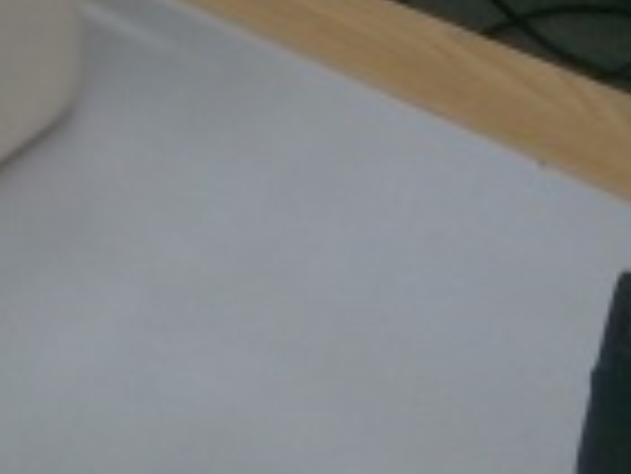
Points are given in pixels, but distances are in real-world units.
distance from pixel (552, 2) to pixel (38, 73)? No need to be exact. Roughly 151 cm.
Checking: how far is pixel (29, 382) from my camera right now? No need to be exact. The depth is 30 cm.
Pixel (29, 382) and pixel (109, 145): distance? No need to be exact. Roughly 12 cm.
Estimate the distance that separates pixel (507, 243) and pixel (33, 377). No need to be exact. The distance is about 18 cm.
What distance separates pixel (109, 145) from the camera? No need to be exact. 38 cm from the camera.
